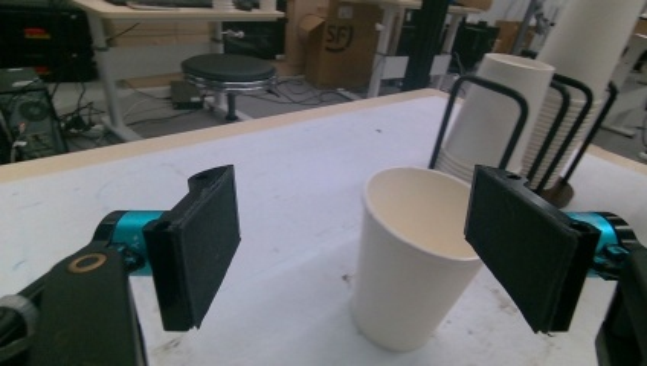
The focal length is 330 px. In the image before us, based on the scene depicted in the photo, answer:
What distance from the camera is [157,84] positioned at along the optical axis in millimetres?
2198

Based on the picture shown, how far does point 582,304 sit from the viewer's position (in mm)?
247

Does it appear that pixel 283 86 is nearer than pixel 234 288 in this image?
No

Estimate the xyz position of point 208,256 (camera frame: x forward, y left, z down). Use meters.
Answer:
(0.082, 0.029, 0.018)

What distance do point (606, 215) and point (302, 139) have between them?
0.37 m

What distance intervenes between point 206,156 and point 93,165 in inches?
4.20

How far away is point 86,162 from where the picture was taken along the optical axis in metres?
0.33

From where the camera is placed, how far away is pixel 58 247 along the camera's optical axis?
0.767 ft

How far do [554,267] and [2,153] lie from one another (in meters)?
1.56

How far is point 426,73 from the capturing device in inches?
56.50

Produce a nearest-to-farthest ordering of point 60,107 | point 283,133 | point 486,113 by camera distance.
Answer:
1. point 486,113
2. point 283,133
3. point 60,107

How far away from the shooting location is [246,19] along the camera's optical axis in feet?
4.64

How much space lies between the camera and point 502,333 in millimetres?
218

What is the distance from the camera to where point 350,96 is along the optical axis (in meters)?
2.53

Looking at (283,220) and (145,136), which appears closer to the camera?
(283,220)

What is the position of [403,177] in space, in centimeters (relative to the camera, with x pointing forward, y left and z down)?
(19.8, -4.8, -0.3)

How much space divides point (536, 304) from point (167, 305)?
83 mm
